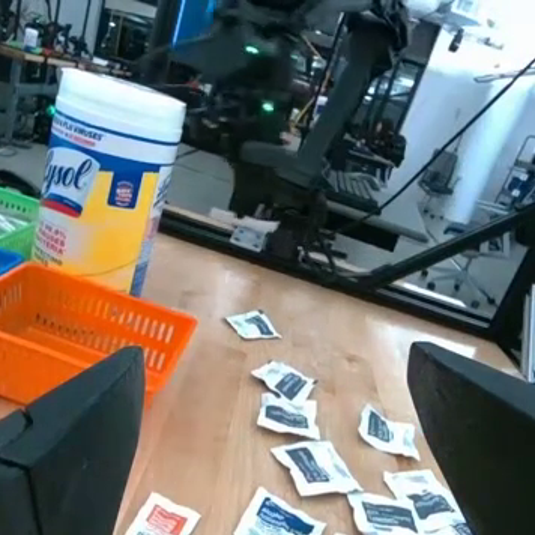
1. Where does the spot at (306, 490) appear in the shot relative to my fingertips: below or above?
Below.
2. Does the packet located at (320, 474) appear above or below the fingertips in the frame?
Below.
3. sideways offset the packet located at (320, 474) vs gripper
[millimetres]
54 mm right.
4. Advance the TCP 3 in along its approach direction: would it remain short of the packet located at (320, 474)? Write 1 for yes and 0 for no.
1
